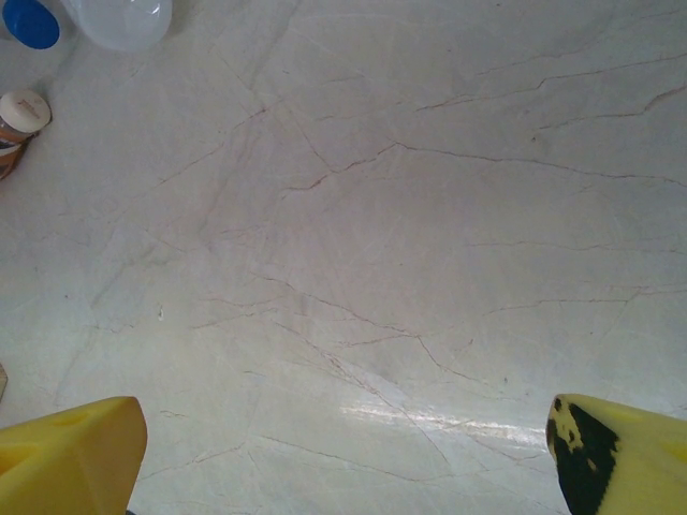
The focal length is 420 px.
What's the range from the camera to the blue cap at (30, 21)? Approximately 29.3 cm.
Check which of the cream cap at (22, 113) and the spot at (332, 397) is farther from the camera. The cream cap at (22, 113) is the more distant one.
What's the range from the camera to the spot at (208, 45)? It's roughly 24.7 cm from the lens.
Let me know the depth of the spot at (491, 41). About 16.3 cm.
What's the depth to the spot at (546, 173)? Somewhere near 15.6 cm.
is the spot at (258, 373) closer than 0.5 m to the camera yep
